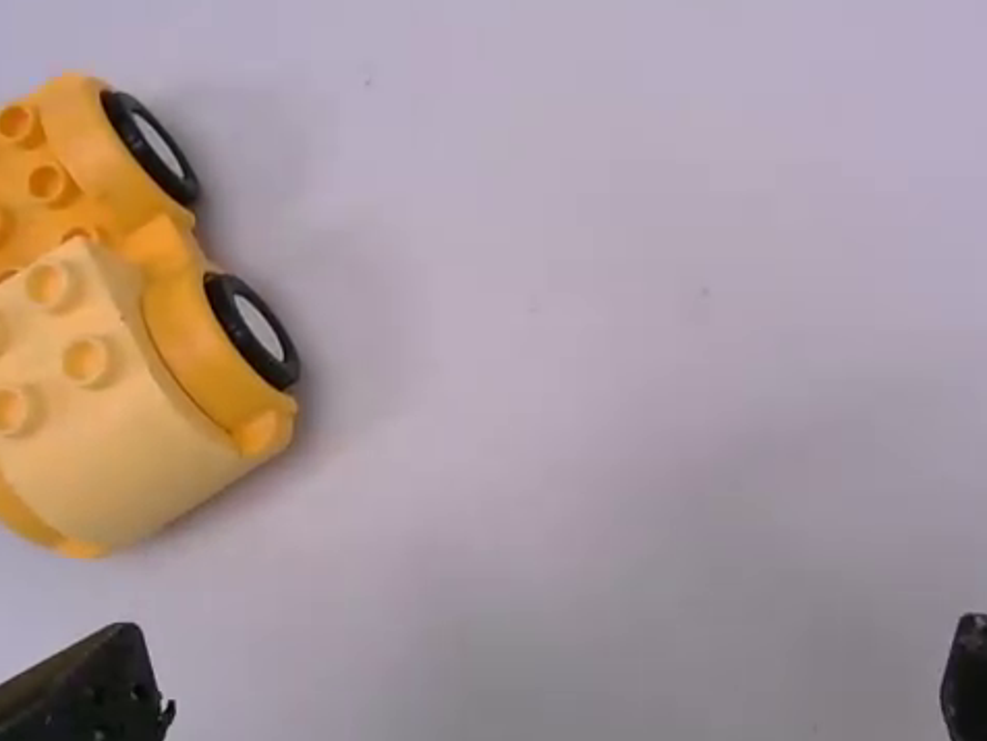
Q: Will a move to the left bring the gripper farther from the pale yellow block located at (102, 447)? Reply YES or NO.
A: NO.
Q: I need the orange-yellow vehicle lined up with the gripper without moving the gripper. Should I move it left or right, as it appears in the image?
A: Right.
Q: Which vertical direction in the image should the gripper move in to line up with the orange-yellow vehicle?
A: Up.
